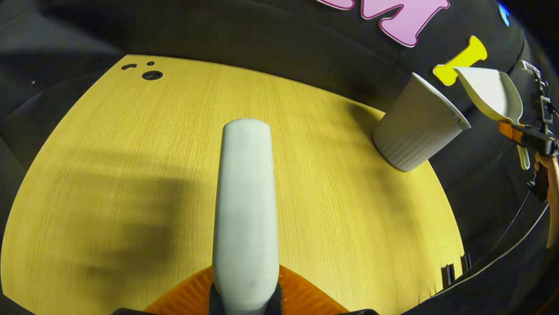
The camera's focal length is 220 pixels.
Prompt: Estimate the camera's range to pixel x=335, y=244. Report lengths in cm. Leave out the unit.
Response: 33.2

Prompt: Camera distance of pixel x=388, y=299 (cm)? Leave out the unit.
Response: 28.7

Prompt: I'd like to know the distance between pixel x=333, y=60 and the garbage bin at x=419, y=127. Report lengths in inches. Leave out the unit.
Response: 13.3

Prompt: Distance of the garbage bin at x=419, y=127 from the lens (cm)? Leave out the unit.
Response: 47.4

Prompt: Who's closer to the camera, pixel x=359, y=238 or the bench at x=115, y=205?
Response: bench at x=115, y=205

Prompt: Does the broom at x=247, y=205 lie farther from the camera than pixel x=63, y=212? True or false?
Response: False

